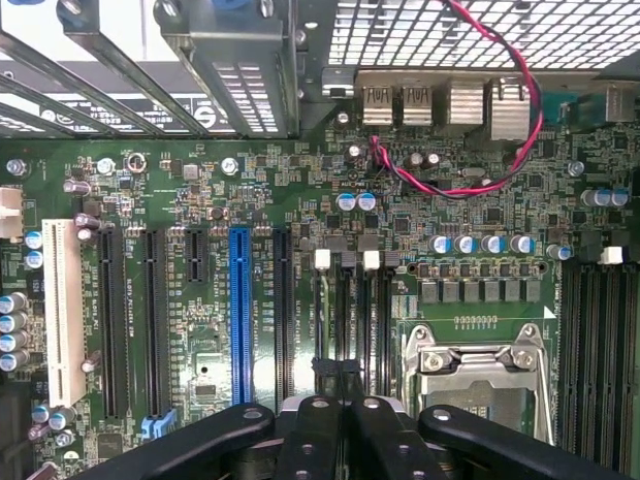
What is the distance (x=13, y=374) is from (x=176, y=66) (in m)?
0.178

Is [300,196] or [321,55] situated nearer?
[321,55]

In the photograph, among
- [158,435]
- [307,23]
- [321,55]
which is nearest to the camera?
[307,23]

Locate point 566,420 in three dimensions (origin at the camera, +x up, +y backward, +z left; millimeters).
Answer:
(-93, -205, -126)

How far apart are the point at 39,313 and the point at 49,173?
2.64 inches

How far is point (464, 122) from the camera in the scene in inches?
6.70

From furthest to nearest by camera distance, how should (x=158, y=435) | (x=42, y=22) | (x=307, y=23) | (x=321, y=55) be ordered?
(x=158, y=435) → (x=321, y=55) → (x=307, y=23) → (x=42, y=22)

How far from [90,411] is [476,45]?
233 mm

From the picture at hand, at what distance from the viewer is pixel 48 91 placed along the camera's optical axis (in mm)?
127

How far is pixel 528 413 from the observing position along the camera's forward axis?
0.204 meters

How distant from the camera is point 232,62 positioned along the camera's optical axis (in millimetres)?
101

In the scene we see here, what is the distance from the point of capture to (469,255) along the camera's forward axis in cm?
20.1

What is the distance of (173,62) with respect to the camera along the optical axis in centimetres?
10.6

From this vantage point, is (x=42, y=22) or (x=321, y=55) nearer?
(x=42, y=22)

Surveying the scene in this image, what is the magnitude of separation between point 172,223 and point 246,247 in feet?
0.126

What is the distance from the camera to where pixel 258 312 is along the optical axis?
19.9 centimetres

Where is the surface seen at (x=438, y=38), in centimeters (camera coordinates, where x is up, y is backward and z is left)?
(6.7, -13.4, -3.9)

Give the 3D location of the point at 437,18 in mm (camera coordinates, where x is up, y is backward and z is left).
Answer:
(66, -120, -35)

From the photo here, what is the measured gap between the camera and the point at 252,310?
0.648 ft

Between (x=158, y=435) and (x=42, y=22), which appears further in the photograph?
(x=158, y=435)

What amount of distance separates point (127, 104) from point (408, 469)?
14.1cm

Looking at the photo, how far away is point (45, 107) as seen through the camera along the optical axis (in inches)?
5.70

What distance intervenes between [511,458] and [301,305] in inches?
4.99
